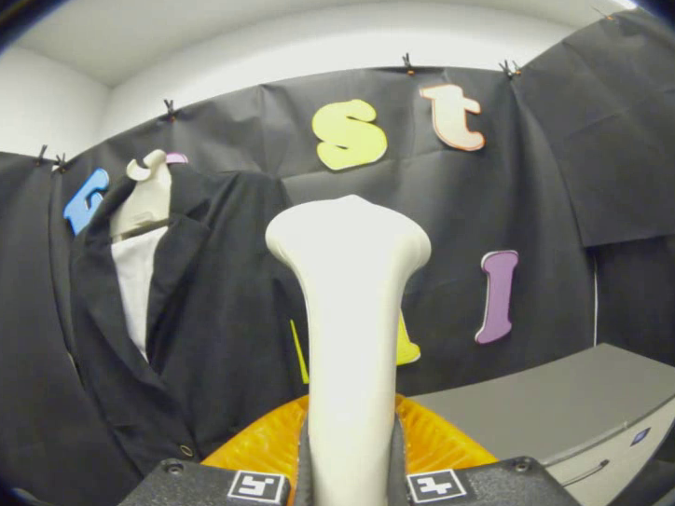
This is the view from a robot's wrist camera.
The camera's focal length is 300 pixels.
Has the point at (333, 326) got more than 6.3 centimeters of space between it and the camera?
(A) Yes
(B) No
(A)
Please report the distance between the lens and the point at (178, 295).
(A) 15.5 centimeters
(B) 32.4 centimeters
(B)
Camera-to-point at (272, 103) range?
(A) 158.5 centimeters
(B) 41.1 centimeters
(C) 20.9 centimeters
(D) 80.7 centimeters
(D)
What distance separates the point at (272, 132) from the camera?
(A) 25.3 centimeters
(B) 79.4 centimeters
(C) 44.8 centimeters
(B)
